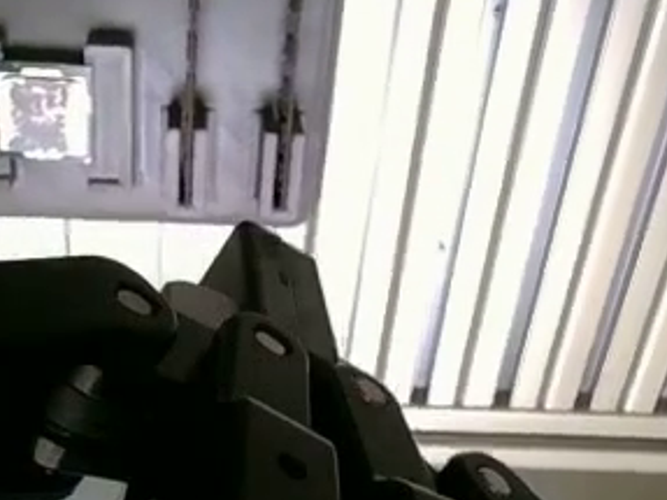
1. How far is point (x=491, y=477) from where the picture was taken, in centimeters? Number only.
11.8
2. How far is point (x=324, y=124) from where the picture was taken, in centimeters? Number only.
36.3
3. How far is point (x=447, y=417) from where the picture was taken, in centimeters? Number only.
44.2
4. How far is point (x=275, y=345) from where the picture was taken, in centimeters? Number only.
12.0
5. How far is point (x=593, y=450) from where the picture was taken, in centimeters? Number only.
46.1
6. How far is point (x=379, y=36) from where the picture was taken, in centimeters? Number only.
35.5
